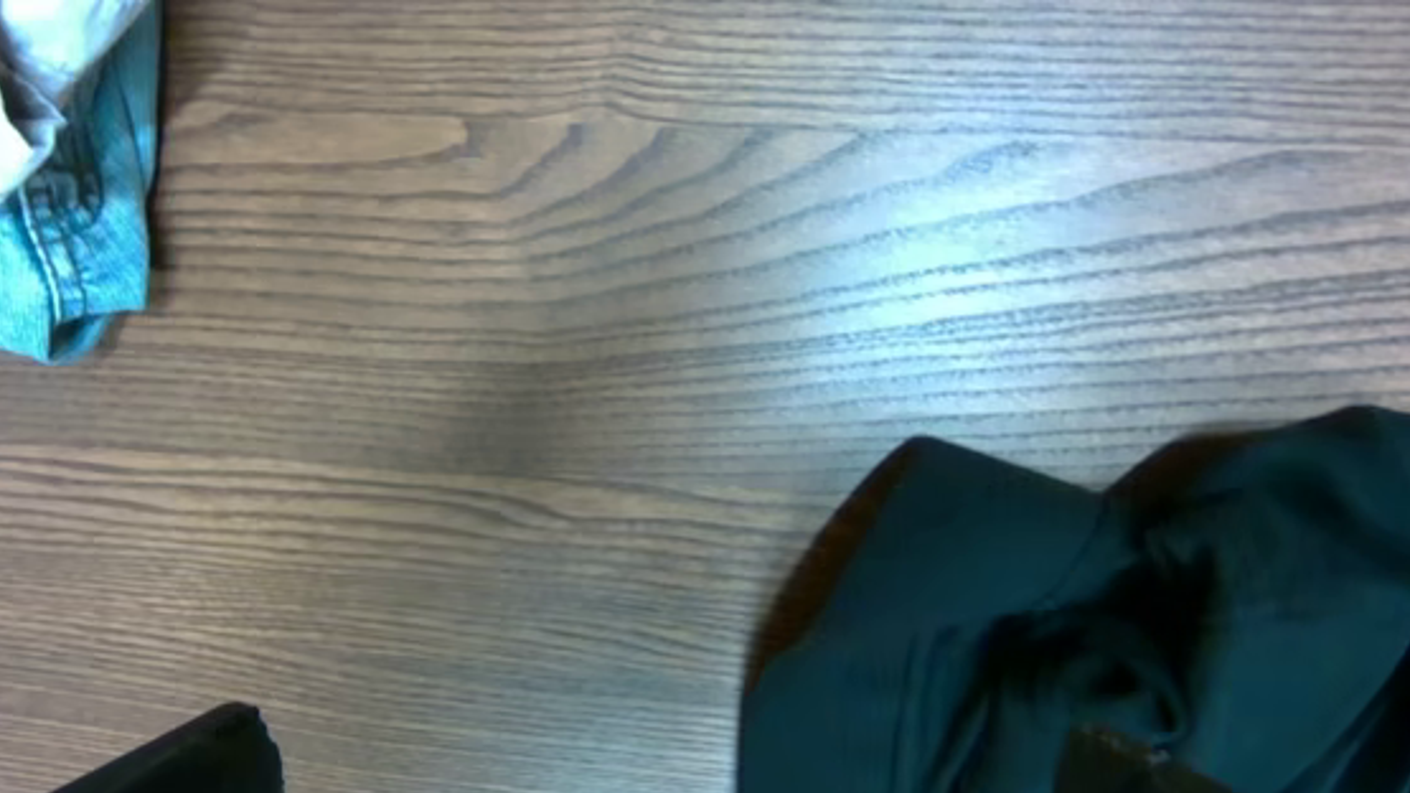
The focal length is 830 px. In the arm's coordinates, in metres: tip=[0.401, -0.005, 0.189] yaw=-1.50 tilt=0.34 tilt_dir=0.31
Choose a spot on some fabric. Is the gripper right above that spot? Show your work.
Fabric: at (39, 270)
Going straight down, the gripper lands at: (710, 489)
Error right in the image ~ -0.205 m
Error up in the image ~ 0.071 m
Image right, in the arm's axes = (cos(yaw), sin(yaw)) = (cos(-1.50), sin(-1.50)) = (0.071, -0.997)
Image up, in the arm's axes = (-sin(yaw), cos(yaw)) = (0.997, 0.071)
Move = error right * image right + error up * image up = -0.205 * (0.071, -0.997) + 0.071 * (0.997, 0.071) = (0.056, 0.209) m
Goal = tip + move = (0.401, -0.005) + (0.056, 0.209) = (0.457, 0.204) m
Distance to move = sqrt(0.056**2 + 0.209**2) = 0.216 m
Lined up (within 0.02 m)? 0.216 >= 0.02, so no
